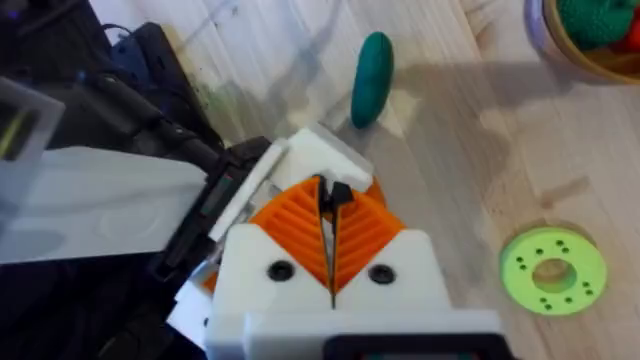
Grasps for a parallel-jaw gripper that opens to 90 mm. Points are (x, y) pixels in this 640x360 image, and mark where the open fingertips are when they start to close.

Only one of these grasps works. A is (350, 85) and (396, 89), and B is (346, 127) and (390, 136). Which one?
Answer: A

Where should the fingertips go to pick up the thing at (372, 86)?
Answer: [[346, 78], [401, 86]]

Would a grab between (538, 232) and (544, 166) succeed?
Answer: No

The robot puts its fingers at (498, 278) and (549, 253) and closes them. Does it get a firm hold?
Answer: No

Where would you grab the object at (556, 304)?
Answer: [[496, 289], [547, 266]]

